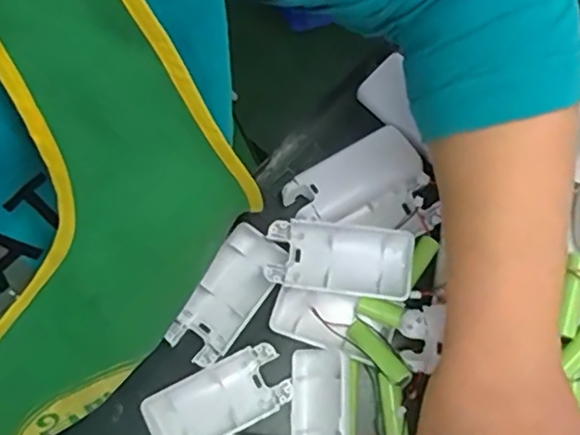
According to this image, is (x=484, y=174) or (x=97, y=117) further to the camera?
(x=484, y=174)

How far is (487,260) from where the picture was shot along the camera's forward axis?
0.29m

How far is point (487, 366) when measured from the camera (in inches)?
11.52

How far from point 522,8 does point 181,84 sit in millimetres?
161

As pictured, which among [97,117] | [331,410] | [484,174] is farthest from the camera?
[331,410]

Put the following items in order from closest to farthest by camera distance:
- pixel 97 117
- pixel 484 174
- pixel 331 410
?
pixel 97 117 < pixel 484 174 < pixel 331 410

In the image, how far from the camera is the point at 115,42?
0.24m

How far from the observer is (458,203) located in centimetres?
31.2

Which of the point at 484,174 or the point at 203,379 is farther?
the point at 203,379

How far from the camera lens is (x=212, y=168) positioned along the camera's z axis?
0.31 metres

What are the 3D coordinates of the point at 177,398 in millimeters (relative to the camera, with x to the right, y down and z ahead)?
(-75, 121, 410)

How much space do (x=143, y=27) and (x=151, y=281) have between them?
0.463 feet

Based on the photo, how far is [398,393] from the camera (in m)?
0.40

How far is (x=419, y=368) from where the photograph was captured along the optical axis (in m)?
0.38

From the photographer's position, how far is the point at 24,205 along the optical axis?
0.900ft

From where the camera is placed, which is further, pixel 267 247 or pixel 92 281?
pixel 267 247

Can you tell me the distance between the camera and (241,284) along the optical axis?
0.43 m

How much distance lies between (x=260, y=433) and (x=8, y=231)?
21.4 centimetres

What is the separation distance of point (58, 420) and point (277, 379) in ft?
0.45

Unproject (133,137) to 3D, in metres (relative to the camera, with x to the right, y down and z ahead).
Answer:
(-0.069, -0.036, 0.273)

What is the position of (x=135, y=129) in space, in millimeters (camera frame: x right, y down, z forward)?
(-68, -39, 270)

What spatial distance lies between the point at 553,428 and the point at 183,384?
0.23 meters

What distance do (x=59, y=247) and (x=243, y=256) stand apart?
174mm
